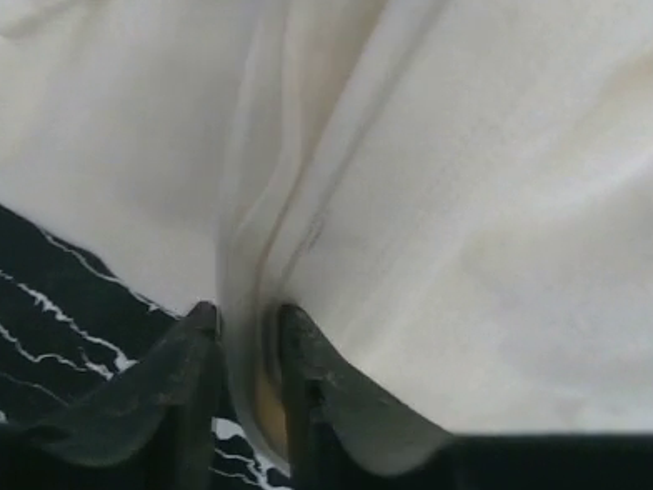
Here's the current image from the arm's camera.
distance from the cream t-shirt near (555, 164) to the spot at pixel (343, 7) is roughly 5 cm
The spot at pixel (159, 417) is at a depth of 8 cm.
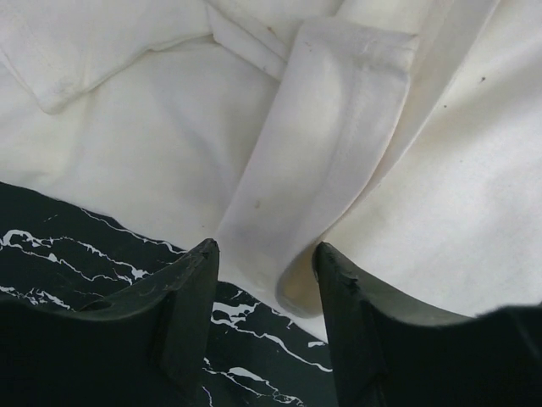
distance from the cream t-shirt near (313, 186) to the spot at pixel (145, 39) is roughly 11 cm
The spot at pixel (283, 106) is at a depth of 14 cm.
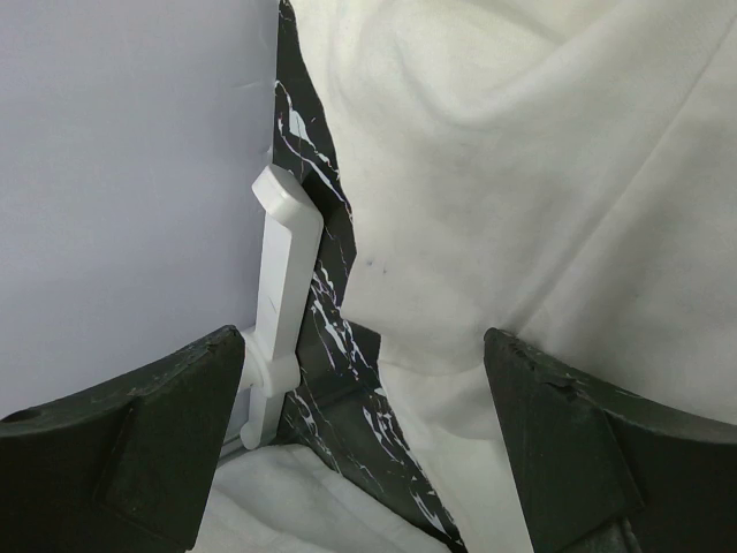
distance from the white plastic clip near (282, 278) to the spot at pixel (156, 36) is roughly 13 cm
The spot at pixel (551, 280) is at a depth of 12 cm.
